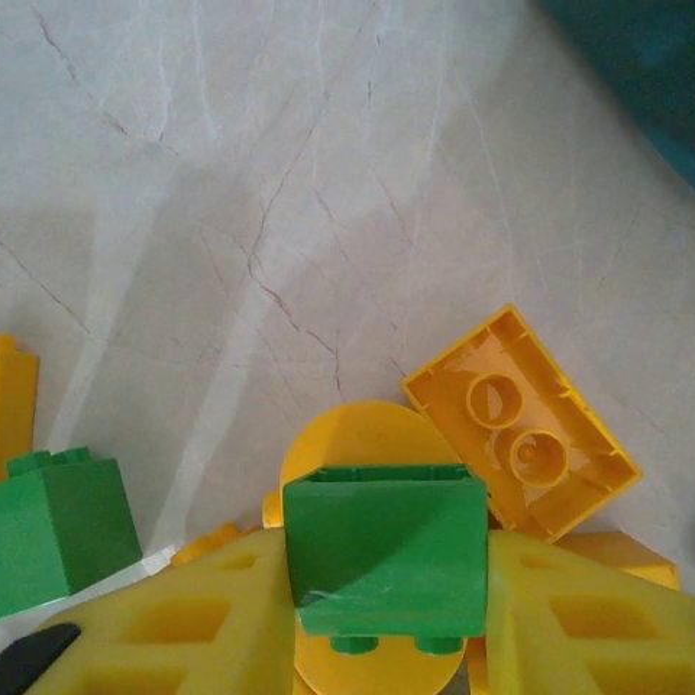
Q1. Any idea how wide the green brick seen at (387,543) is in cm? Format: JSON
A1. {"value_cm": 3.0}

Q2. Let me know the depth of the upturned yellow brick seen at (520,435). (Unit: cm) Format: JSON
A2. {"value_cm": 12.6}

Q3. Length of the straight line joining the green brick seen at (387,543) and the upturned yellow brick seen at (520,435) in cm? Format: JSON
A3. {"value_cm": 5.1}

